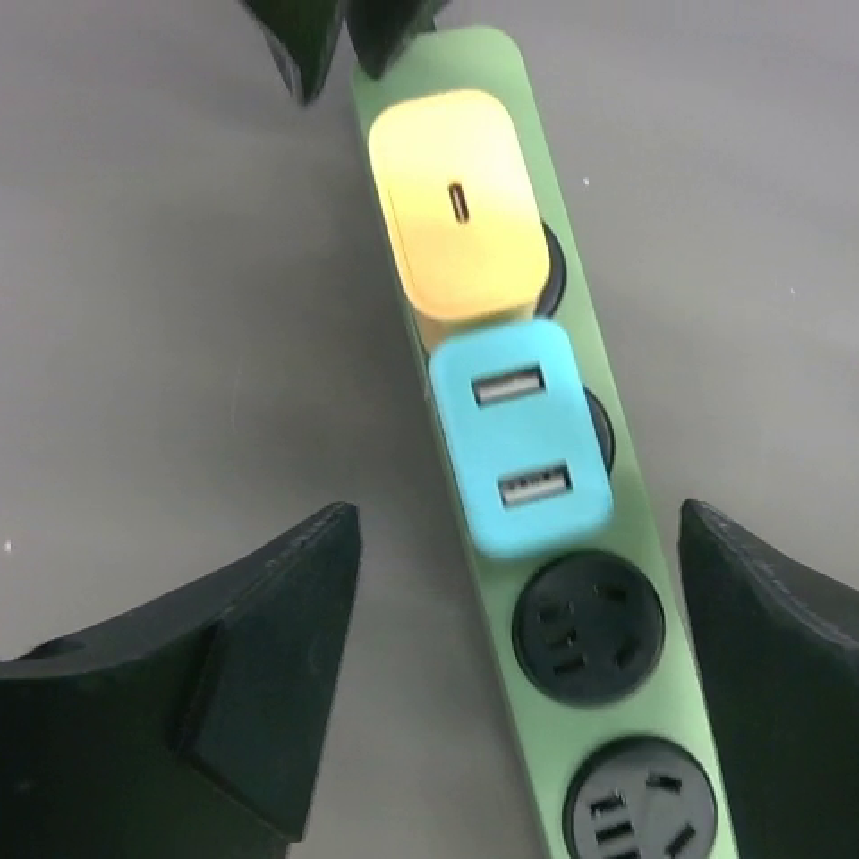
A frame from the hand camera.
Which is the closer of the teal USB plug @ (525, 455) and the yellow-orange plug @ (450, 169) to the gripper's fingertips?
the teal USB plug
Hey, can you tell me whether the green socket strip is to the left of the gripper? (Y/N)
N
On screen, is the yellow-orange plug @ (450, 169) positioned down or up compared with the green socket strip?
up
